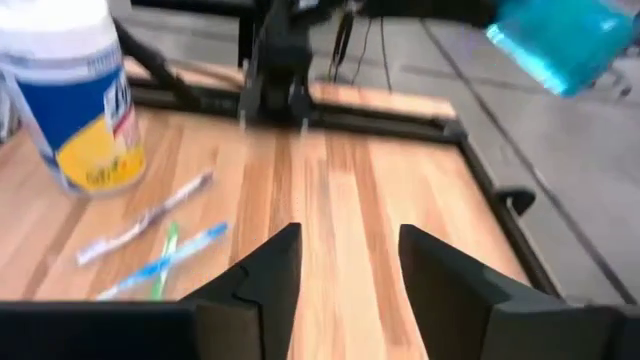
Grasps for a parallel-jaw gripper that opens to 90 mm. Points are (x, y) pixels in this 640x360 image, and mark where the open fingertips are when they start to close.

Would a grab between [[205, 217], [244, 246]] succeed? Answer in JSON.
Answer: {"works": false, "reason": "off_balance"}

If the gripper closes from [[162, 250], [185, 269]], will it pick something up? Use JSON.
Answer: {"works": true}

